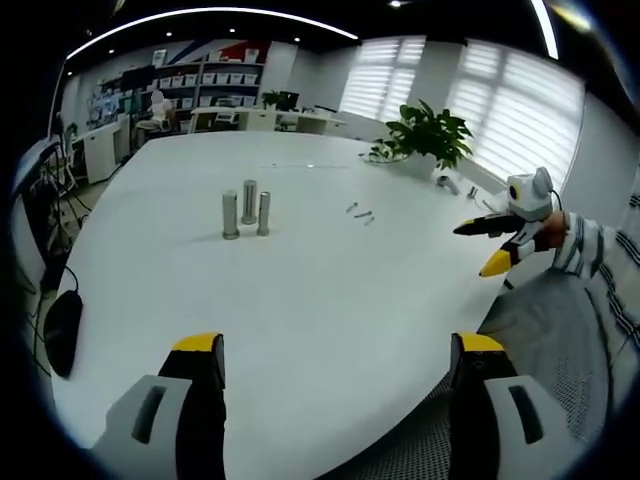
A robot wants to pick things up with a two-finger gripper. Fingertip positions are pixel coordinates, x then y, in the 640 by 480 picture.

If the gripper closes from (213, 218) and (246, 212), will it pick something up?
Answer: Yes

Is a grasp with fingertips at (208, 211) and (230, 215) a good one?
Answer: No

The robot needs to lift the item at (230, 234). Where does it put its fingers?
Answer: [[215, 214], [244, 213]]

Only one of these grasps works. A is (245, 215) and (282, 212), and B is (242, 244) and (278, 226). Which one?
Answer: A

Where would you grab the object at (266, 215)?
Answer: [[251, 213], [276, 214]]

